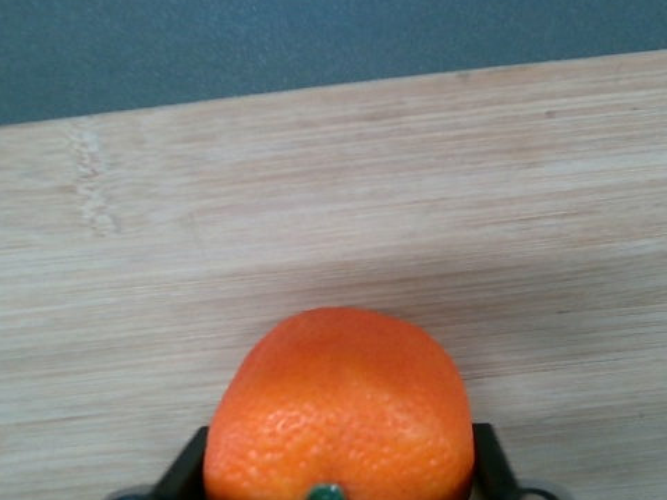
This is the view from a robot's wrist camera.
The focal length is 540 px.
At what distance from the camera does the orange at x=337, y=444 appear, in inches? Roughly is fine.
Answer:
~4 inches
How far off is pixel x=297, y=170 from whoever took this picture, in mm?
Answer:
~159 millimetres
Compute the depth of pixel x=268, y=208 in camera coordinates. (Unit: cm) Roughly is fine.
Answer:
~16 centimetres
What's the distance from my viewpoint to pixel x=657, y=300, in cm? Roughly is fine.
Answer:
~16 centimetres
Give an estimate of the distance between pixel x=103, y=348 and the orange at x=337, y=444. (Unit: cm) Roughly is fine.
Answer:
~9 centimetres
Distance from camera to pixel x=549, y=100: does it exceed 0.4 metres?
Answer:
no
